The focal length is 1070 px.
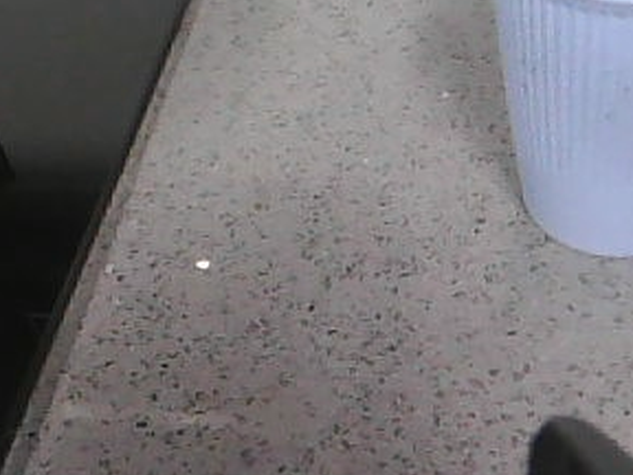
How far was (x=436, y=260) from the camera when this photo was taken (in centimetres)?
34.4

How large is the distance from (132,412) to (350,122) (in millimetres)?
138

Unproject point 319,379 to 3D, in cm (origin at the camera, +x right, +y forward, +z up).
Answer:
(0.1, 31.9, -4.2)

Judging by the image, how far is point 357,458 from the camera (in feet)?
0.982

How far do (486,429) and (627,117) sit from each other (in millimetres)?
92

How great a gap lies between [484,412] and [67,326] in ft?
0.439

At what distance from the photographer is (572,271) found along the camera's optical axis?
0.333 meters

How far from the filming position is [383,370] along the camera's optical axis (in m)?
0.318

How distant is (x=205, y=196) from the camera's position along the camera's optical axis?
37.5cm

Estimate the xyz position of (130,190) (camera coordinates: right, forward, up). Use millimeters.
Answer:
(-67, 382, 17)

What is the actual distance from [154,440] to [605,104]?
0.155m

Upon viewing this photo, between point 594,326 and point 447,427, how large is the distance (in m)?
0.055

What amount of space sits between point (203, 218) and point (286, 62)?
0.282 feet

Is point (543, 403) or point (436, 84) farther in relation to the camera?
point (436, 84)

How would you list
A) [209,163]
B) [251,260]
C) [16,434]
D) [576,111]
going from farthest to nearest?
[209,163] → [251,260] → [16,434] → [576,111]

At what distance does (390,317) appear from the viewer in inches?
13.01

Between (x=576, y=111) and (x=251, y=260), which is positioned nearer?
(x=576, y=111)

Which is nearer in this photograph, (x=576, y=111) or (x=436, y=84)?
(x=576, y=111)

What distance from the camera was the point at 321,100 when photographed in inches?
15.90

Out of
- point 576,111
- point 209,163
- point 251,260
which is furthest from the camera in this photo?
point 209,163

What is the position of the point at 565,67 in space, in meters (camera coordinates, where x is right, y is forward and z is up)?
(0.063, 0.274, 0.043)

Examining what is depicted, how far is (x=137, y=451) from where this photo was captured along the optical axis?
308 mm

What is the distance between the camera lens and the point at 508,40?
291mm
